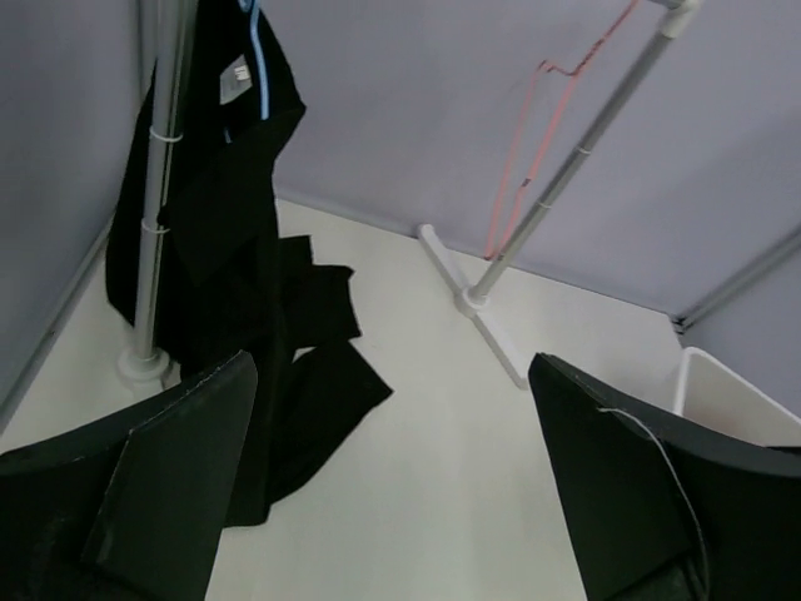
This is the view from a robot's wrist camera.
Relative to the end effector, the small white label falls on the left.
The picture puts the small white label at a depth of 14.5 inches.
